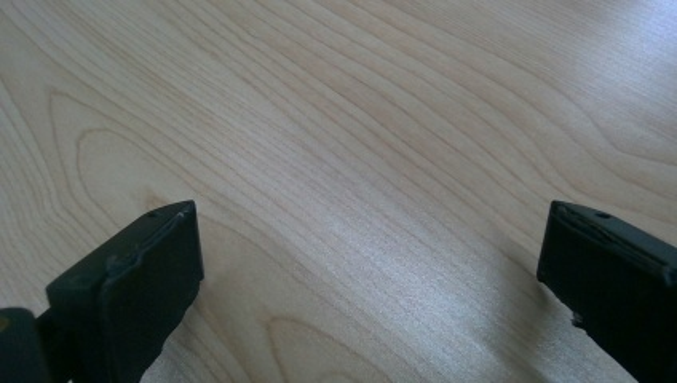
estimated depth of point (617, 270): 2.6 inches
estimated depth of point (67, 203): 4.5 inches
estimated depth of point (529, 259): 4.1 inches
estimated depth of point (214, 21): 6.2 inches
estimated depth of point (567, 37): 5.8 inches
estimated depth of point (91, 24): 6.2 inches
